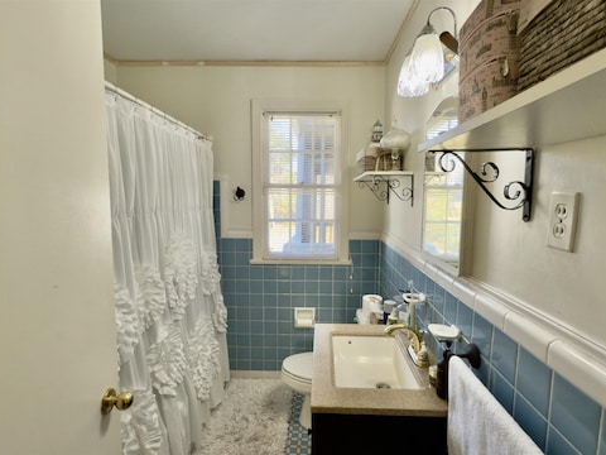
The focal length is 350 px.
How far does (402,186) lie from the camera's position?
1.95m

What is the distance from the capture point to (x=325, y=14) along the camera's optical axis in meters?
1.87

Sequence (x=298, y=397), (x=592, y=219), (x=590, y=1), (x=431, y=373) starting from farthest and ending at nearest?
(x=298, y=397)
(x=431, y=373)
(x=592, y=219)
(x=590, y=1)

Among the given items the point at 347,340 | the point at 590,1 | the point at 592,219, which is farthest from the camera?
the point at 347,340

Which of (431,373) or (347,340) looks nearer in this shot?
(431,373)

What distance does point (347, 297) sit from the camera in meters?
2.61

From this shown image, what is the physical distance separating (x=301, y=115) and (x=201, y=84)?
0.76 metres

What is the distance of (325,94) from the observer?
2506 mm

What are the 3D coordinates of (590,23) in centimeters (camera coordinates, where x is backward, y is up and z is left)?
(-40, 24, -34)

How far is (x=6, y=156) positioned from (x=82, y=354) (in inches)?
16.6

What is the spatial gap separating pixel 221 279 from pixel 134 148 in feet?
4.50

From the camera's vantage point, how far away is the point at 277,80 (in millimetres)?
2508

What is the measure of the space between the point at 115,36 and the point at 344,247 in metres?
2.02

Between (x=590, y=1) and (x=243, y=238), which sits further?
(x=243, y=238)

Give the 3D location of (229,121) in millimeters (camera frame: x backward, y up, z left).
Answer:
(-2558, 773, 539)

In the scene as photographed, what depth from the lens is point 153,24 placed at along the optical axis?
2019 millimetres

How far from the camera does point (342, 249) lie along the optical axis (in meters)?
2.60

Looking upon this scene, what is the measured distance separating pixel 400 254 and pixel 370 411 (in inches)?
38.8

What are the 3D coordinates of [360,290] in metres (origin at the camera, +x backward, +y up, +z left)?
(-2.60, -0.47, -0.43)

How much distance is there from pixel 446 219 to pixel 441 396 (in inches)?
23.6

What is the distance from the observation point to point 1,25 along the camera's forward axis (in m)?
0.53

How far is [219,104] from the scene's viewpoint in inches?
100
